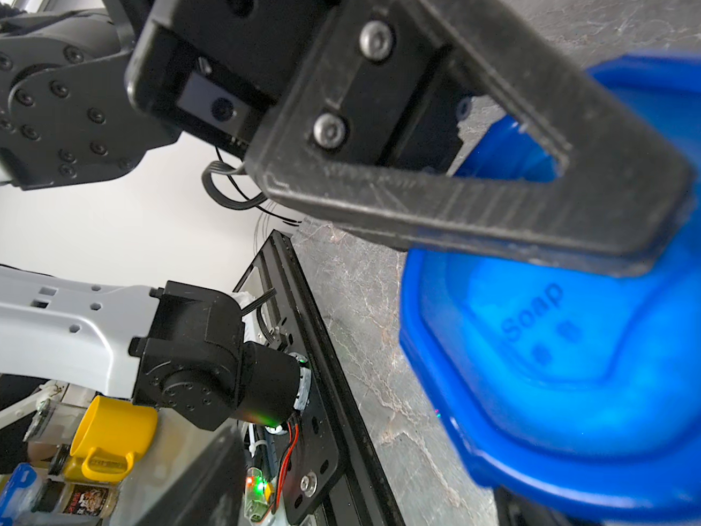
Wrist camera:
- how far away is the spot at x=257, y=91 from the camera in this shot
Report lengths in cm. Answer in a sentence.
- The spot at x=257, y=91 lies at roughly 9.0 centimeters from the camera.
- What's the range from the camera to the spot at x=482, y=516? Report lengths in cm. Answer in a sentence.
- The camera sees the spot at x=482, y=516 at a depth of 19.7 centimeters.
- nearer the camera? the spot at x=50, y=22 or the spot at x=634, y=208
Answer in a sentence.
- Depth-wise, of the spot at x=50, y=22 and the spot at x=634, y=208, the nearer is the spot at x=634, y=208.
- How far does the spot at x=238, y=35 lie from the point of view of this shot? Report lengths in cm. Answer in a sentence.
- Seen from the camera, the spot at x=238, y=35 lies at a depth of 8.0 centimeters.
